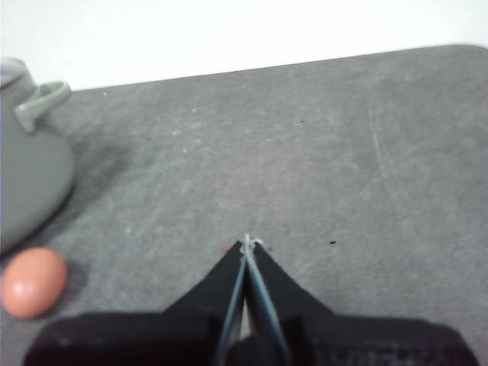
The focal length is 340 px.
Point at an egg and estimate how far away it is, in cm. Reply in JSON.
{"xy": [33, 282], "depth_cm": 25.0}
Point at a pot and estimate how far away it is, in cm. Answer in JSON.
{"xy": [26, 175], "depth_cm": 30.8}
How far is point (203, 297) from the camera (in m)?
0.085
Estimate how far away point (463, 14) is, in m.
0.659
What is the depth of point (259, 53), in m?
0.705
